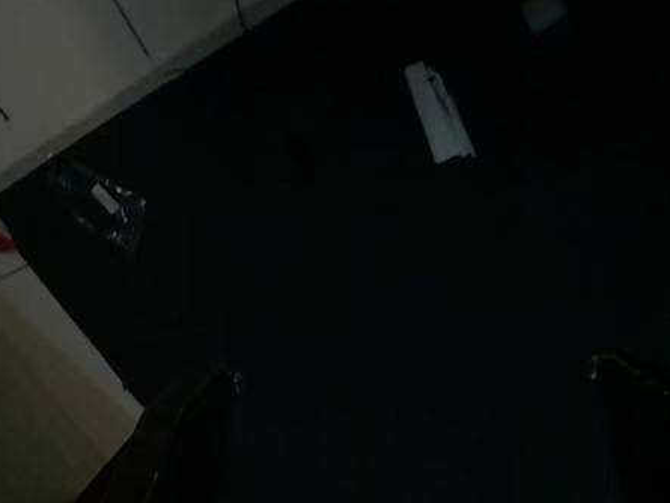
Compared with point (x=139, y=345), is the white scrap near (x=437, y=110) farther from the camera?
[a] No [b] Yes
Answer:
a
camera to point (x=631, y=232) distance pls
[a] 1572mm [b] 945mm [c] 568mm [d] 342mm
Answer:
c
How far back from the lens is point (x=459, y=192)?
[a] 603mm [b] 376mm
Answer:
a
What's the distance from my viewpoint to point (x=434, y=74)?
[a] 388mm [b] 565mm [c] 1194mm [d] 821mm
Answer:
b
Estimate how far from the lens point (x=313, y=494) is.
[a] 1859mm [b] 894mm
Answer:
b
